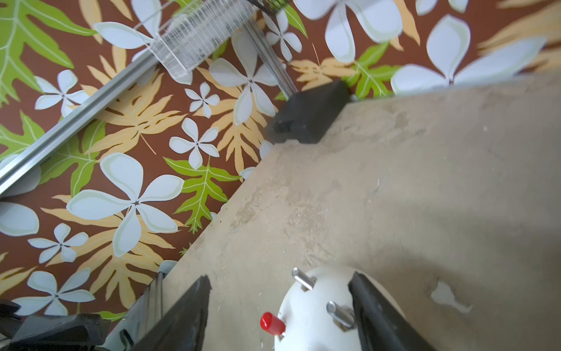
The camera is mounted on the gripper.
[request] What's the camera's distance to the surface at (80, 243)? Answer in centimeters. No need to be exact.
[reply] 51 cm
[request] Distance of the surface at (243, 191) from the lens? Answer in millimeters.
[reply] 623 mm
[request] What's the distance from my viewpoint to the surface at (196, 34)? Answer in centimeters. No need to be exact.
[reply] 44 cm
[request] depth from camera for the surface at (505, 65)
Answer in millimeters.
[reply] 325 mm
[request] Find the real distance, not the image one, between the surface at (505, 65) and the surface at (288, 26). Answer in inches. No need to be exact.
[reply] 19 in
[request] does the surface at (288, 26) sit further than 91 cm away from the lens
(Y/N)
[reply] N
